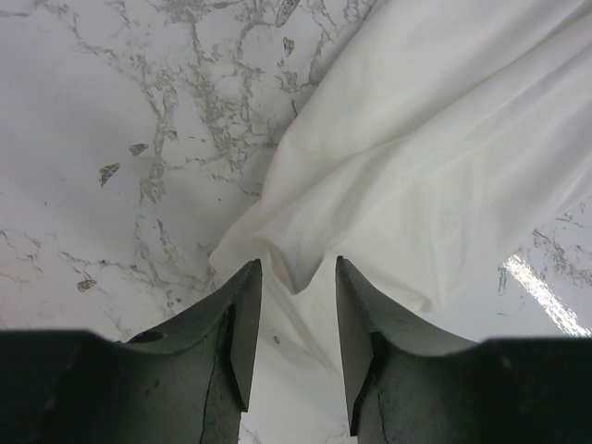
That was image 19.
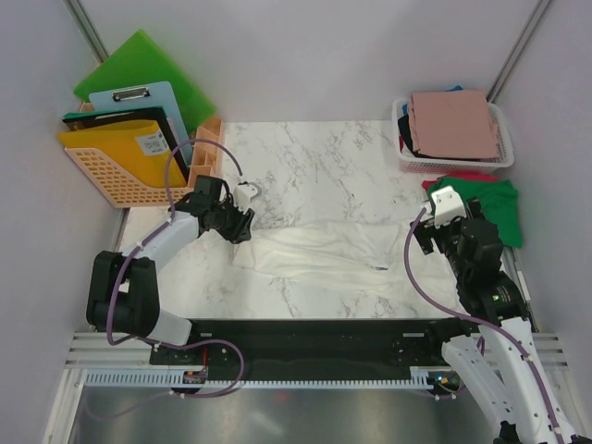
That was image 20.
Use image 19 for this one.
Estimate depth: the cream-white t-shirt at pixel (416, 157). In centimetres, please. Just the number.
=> 17.5
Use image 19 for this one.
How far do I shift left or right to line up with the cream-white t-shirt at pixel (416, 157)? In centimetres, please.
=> right 5.7
